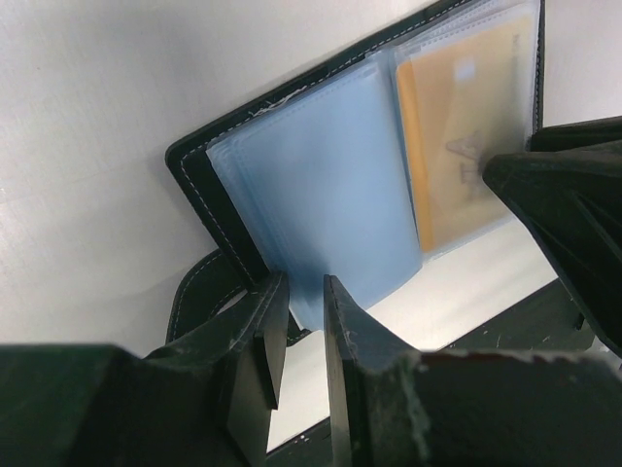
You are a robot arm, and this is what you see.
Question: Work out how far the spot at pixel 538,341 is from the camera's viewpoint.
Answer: 31.5 cm

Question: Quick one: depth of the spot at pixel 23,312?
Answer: 11.3 cm

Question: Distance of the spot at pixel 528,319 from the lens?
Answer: 28.7 cm

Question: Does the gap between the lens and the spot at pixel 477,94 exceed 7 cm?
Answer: yes

